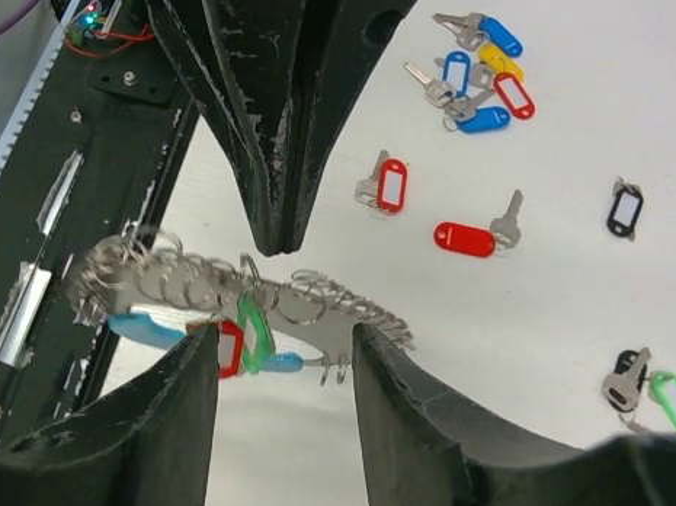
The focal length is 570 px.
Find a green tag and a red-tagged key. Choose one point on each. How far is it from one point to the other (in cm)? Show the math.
Green tag: at (669, 390), depth ≈ 41.1 cm
Red-tagged key: at (476, 242), depth ≈ 43.9 cm
Gap in the image plane ≈ 17.3 cm
Depth gap = 43.9 - 41.1 = 2.8 cm
Straight-line distance = sqrt(gap in the image plane^2 + depth gap^2) = sqrt(17.3^2 + 2.8^2) = 17.5 cm
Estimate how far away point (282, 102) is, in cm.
12.2
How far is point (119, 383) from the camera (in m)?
0.39
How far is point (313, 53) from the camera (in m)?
0.12
